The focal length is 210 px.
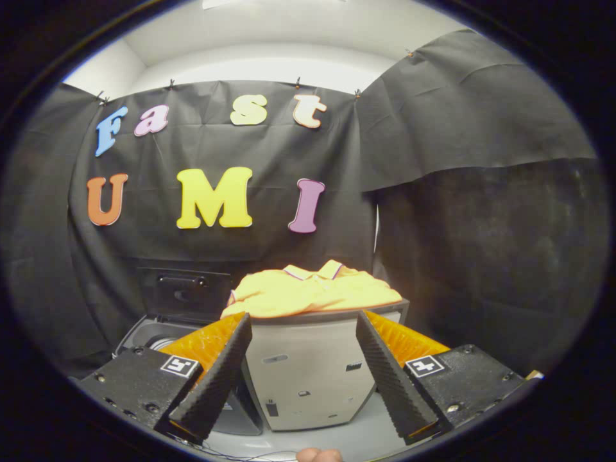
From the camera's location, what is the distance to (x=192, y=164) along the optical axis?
0.807 m

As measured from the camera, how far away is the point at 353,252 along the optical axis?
100.9 cm

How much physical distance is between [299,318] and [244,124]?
99.4 centimetres

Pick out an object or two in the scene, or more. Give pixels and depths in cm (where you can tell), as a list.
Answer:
- grey box-shaped stand [308, 371]: 35.8 cm
- yellow polo shirt [311, 290]: 42.4 cm
- washing machine [147, 337]

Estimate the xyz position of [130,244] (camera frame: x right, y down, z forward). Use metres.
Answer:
(-0.895, 0.073, 0.747)

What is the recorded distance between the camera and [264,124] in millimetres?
898

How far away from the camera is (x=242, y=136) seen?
867 mm

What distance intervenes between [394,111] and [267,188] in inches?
28.61

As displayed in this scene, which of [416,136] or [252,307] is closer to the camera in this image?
[252,307]

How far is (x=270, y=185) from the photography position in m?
0.929

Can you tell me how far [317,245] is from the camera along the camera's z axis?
1000 mm

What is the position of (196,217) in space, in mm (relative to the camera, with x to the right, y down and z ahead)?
(-507, -69, 839)

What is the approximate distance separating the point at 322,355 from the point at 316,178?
85.8 centimetres

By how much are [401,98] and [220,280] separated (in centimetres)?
109.2

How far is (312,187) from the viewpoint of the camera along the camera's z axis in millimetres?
972

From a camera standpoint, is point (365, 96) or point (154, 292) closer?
point (154, 292)

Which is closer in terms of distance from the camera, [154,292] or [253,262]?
[154,292]

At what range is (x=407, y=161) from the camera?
70.0cm
